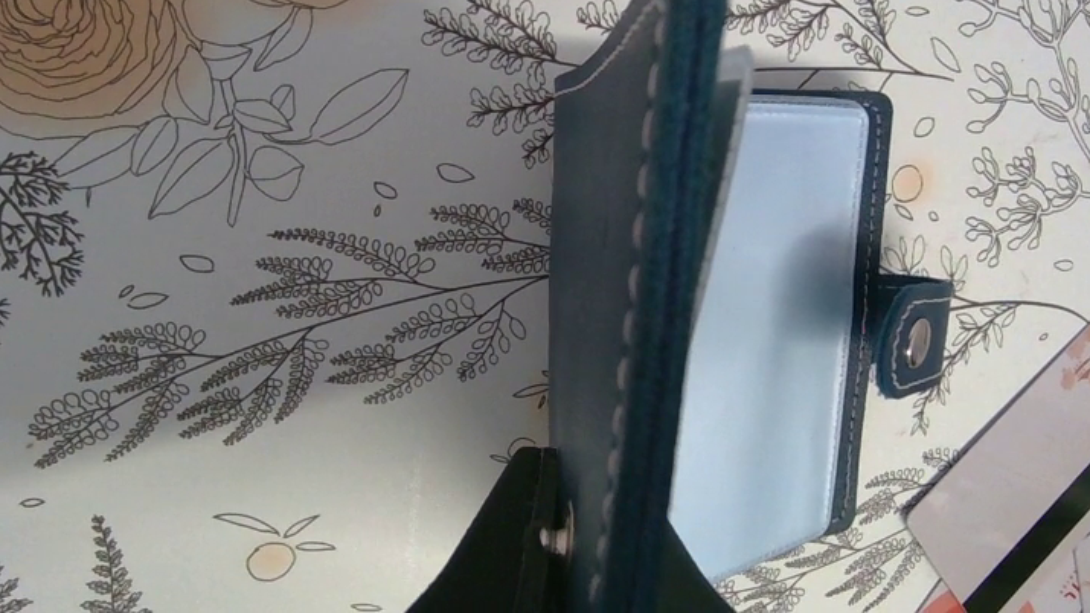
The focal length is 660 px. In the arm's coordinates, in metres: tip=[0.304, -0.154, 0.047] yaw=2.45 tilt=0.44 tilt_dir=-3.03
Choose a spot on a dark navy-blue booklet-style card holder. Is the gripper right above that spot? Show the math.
Dark navy-blue booklet-style card holder: pixel (730, 316)
Where the gripper would land: (510, 392)
Gap right in the image ≈ 0.040 m
Gap up in the image ≈ 0.016 m
Image right, in the arm's axes = (cos(yaw), sin(yaw)) = (cos(2.45), sin(2.45)) = (-0.770, 0.638)
Image up, in the arm's axes = (-sin(yaw), cos(yaw)) = (-0.638, -0.770)
Move = gap right * image right + gap up * image up = 0.040 * (-0.770, 0.638) + 0.016 * (-0.638, -0.770) = (-0.041, 0.013) m
Goal = tip + move = (0.304, -0.154) + (-0.041, 0.013) = (0.263, -0.141) m
Length of the move = sqrt((-0.041)^2 + 0.013^2) = 0.043 m
Lined up (within 0.02 m)? 0.043 >= 0.02, so no
